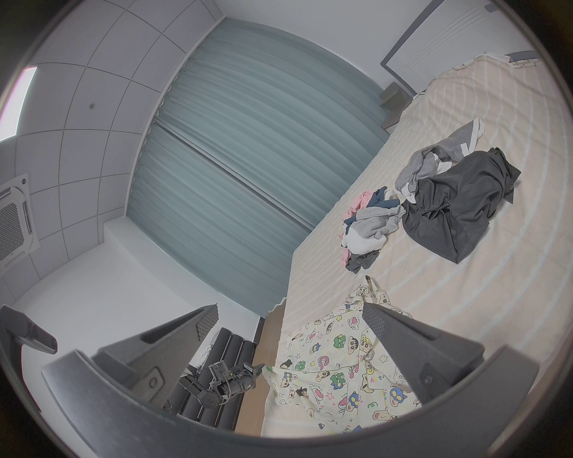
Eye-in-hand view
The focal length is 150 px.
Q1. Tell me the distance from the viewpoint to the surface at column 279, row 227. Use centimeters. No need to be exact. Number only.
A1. 175

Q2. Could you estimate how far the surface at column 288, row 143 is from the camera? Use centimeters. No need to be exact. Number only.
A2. 143

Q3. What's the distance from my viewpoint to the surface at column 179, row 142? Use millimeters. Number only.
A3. 1478

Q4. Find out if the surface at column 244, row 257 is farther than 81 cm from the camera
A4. Yes.

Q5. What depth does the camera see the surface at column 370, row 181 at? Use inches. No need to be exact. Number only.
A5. 38

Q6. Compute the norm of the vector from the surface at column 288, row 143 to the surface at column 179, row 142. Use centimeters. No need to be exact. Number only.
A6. 133

